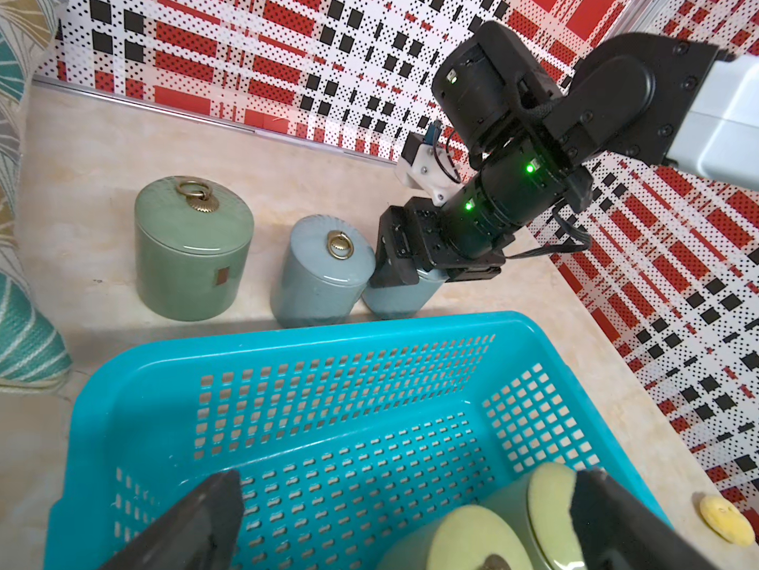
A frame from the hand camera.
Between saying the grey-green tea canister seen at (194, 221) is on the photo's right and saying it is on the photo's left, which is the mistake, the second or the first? the first
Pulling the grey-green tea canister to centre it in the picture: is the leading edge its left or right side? right
